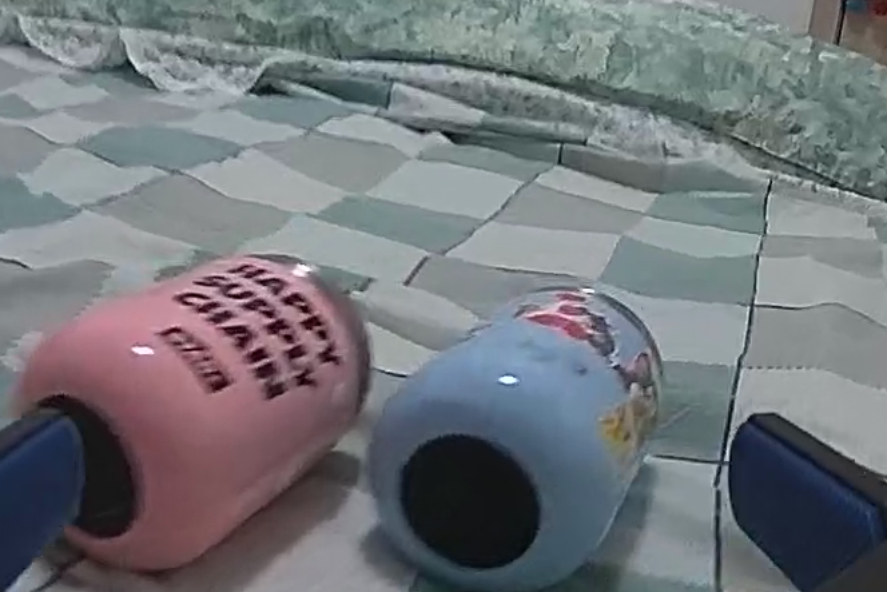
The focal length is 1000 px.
Taking x to grow rightward, would the offset dx = x_object - x_centre for the pink cup at 209,388 be negative or positive?
Answer: negative
Splitting the image down the middle, would the right piece hold more or less of the pink cup at 209,388 than the left piece?
Answer: less
